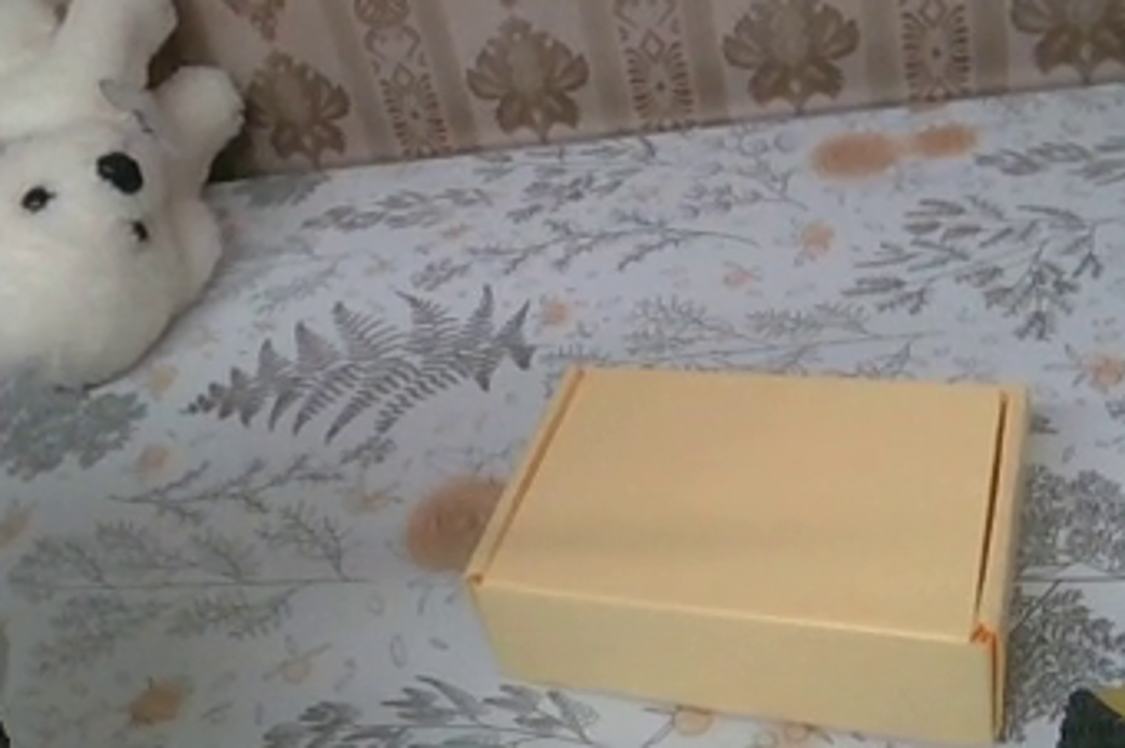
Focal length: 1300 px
sensor-to-box at pixel (789, 547) distance (inches):
14.4
sensor-to-white teddy bear at pixel (54, 216) distance (inches):
22.0
the box at pixel (789, 547) length (inches):
6.0
the box at pixel (789, 547) physical width (inches):
4.2
